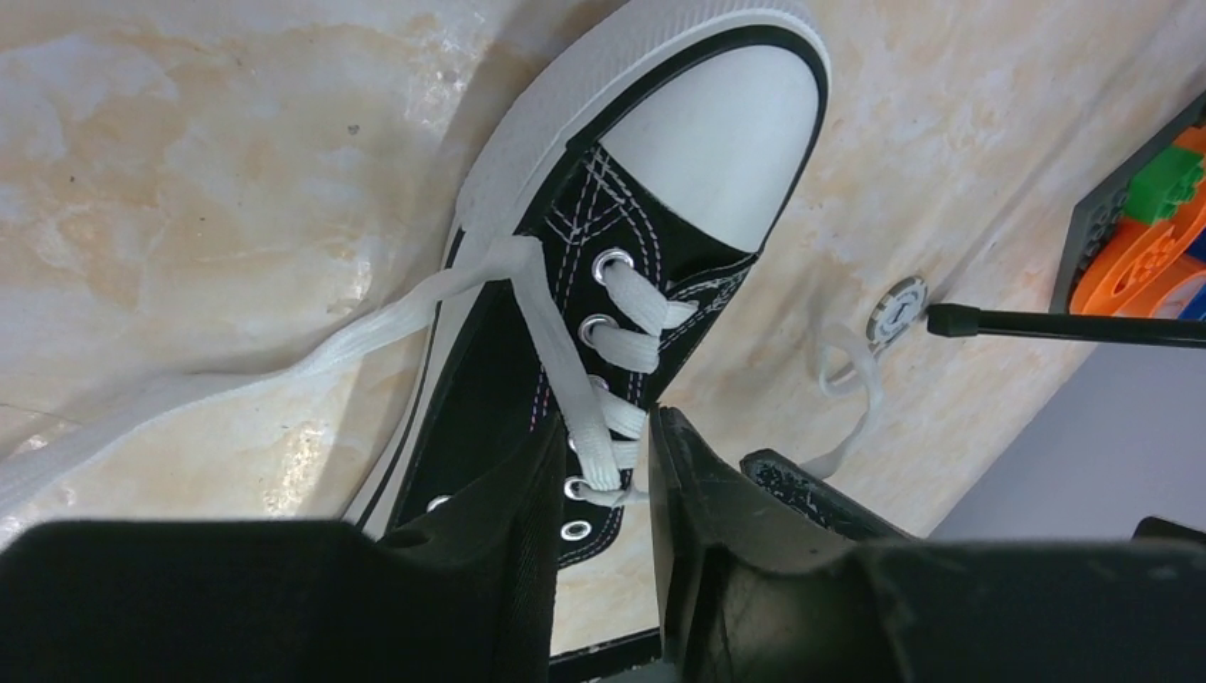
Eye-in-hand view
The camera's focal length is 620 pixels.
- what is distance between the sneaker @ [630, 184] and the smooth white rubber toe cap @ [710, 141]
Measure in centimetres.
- 2 cm
